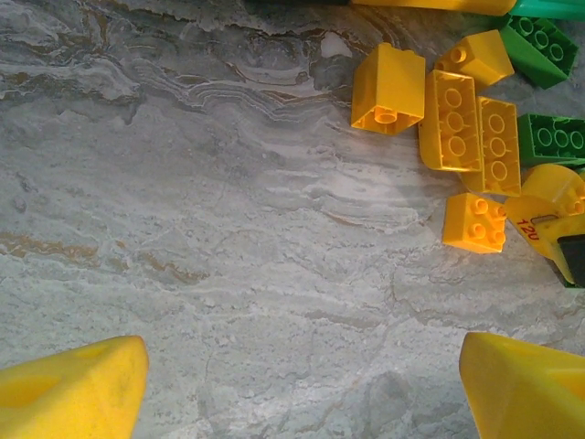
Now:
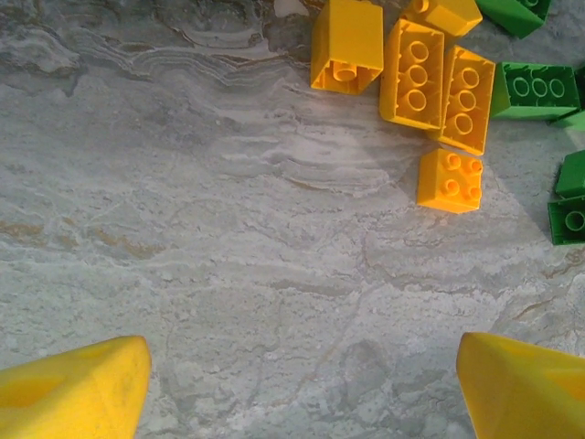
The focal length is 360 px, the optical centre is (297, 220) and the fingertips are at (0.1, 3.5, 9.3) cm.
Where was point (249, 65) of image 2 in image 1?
[295, 102]
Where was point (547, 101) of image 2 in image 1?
[567, 152]
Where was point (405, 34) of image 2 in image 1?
[440, 82]
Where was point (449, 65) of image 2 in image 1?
[479, 110]
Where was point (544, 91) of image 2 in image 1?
[565, 142]
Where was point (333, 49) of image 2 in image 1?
[379, 96]
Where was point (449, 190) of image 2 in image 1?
[476, 233]
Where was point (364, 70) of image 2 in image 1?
[405, 116]
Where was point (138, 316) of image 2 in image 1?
[181, 340]
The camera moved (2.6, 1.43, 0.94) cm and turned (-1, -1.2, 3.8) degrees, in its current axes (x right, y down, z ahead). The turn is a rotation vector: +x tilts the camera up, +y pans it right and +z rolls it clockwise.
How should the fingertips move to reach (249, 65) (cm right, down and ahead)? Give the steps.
Match in image 1: (295, 102)
Lens distortion: small
Without the rotation = (295, 102) rotated by (1, 1.2, -3.8) degrees = (294, 95)
Shift in x = 294 − 249 = 45 px
Pixels from centre = 294 − 297 = -3 px
Depth = (focal length × move right − pixels from centre × move ahead) ÷ shift = (360 × 2.6 − (-3) × 0.94) ÷ 45 = (936 − (-2.82)) ÷ 45 = 938.82 ÷ 45 = 20.9 cm
Right of the camera = (x − centre x) × depth ÷ focal length = (249 − 297) × 20.9 ÷ 360 = -2.8 cm
Down from the camera = (y − centre y) × depth ÷ focal length = (65 − 220) × 20.9 ÷ 360 = -9.0 cm
Offset = (right, down, depth) − fingertips = (-2.8, -9.0, 20.9) − (0.1, 3.5, 9.3) = (-2.9, -12.5, 11.6) cm
Between the fingers? no
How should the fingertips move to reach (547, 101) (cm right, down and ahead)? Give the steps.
Match in image 1: (567, 152)
Lens distortion: small
Without the rotation = (567, 152) rotated by (1, 1.2, -3.8) degrees = (575, 126)
Shift in x = 575 − 547 = 28 px
Pixels from centre = 575 − 297 = 278 px
Depth = (focal length × move right − pixels from centre × move ahead) ÷ shift = (360 × 2.6 − 278 × 0.94) ÷ 28 = (936 − 261.32) ÷ 28 = 674.68 ÷ 28 = 24.1 cm
Right of the camera ≈ 17.1 cm
Down from the camera ≈ -8.0 cm
Offset = (right, down, depth) − fingertips = (17.1, -8.0, 24.1) − (0.1, 3.5, 9.3) = (17.0, -11.5, 14.8) cm
Between the fingers? no
